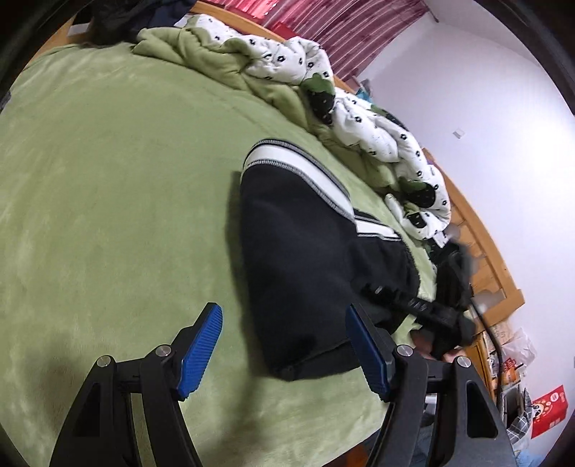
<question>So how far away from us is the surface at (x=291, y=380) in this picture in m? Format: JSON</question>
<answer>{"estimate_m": 0.17}</answer>
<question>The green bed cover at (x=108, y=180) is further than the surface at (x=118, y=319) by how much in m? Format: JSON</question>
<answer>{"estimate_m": 0.05}</answer>
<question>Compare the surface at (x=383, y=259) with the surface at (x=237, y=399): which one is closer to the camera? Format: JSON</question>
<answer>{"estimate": "surface at (x=237, y=399)"}</answer>
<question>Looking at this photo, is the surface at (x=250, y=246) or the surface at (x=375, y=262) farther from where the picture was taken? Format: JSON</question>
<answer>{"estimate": "surface at (x=375, y=262)"}</answer>
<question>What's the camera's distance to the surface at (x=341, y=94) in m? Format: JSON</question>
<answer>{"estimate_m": 0.70}</answer>
